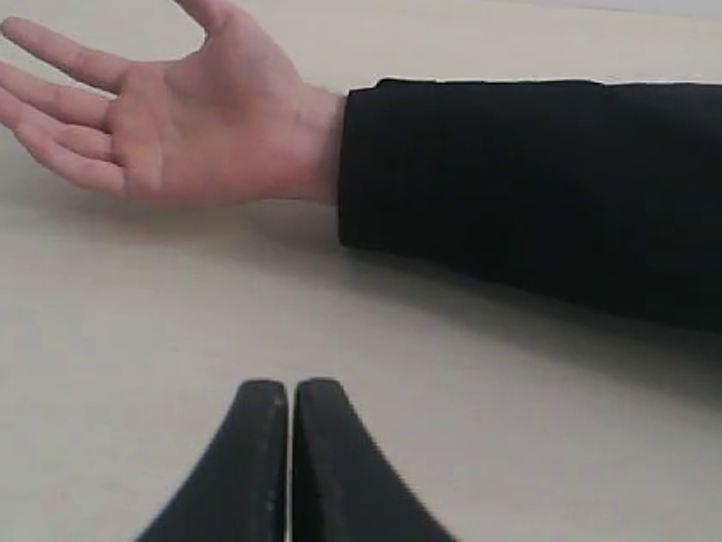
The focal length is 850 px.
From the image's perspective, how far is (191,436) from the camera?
361 millimetres

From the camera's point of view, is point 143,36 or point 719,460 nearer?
point 719,460

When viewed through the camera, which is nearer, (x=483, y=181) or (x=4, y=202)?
(x=483, y=181)

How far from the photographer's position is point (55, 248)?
0.430 meters

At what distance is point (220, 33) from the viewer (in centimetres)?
38.6

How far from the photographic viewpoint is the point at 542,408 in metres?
0.386

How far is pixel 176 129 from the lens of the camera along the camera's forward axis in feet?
1.313

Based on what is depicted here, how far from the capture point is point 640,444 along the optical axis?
14.88 inches

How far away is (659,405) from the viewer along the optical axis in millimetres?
393

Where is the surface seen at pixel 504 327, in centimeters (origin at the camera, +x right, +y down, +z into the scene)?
(6.8, 2.7, 41.7)

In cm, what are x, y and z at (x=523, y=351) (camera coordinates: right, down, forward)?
(7.5, 3.7, 40.7)

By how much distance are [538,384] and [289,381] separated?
0.112m

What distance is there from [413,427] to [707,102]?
0.616 ft

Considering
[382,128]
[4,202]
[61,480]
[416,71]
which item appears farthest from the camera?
[416,71]

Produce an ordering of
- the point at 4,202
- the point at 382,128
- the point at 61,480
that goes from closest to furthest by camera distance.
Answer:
the point at 61,480
the point at 382,128
the point at 4,202

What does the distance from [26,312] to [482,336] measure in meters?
0.218

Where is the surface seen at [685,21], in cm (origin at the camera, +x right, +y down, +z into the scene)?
(24.0, -18.7, 64.8)

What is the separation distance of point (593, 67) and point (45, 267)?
38.9 cm

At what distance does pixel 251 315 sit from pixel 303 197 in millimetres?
63

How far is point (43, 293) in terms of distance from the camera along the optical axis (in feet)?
1.338

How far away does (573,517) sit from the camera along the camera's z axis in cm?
35.2

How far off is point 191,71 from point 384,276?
14.0 centimetres

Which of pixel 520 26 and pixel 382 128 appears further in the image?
pixel 520 26
